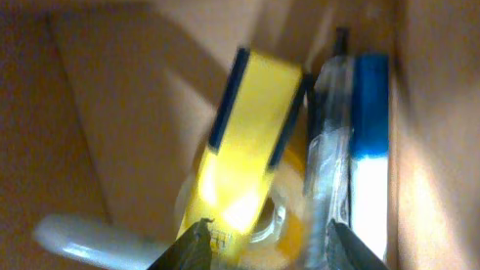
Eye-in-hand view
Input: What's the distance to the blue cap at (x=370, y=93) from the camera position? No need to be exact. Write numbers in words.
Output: four inches
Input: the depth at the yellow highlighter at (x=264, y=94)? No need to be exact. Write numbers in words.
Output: four inches
